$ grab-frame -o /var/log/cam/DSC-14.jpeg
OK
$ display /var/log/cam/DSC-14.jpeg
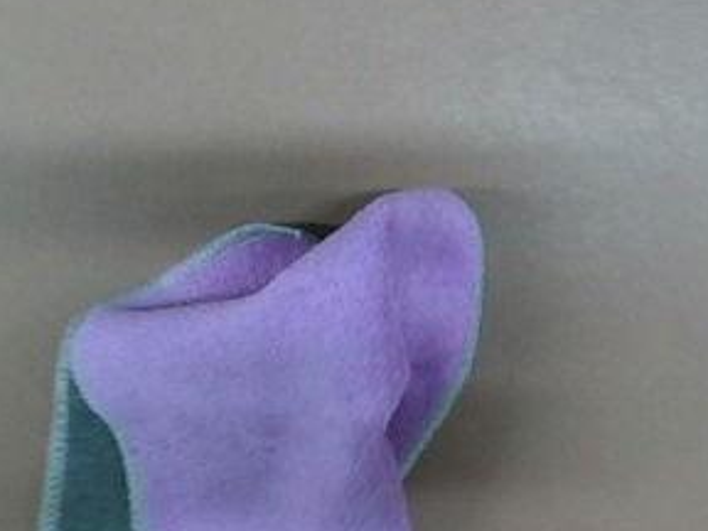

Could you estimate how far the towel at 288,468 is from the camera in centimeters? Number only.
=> 29.6
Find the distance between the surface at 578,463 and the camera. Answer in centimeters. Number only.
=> 30.4
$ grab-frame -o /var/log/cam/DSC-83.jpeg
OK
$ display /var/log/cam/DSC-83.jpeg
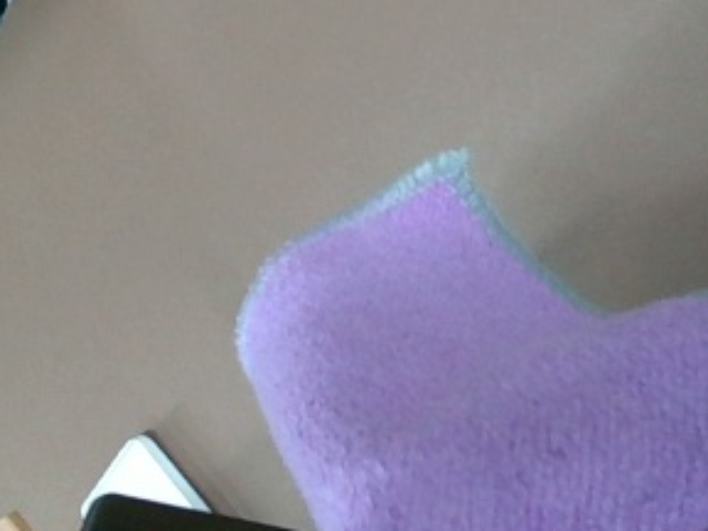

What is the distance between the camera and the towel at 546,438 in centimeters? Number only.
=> 14.3
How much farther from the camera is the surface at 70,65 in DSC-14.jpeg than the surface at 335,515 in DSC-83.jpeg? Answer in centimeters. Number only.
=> 16.2
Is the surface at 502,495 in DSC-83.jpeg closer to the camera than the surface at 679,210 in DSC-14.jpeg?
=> Yes
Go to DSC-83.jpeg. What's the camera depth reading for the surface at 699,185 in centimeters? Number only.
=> 40.7
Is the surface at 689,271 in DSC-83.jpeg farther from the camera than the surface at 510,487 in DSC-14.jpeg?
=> Yes
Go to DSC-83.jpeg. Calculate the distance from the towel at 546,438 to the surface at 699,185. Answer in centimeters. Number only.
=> 29.7
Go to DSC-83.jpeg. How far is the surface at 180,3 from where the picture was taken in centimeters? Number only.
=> 54.3
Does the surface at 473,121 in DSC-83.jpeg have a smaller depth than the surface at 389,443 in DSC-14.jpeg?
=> No
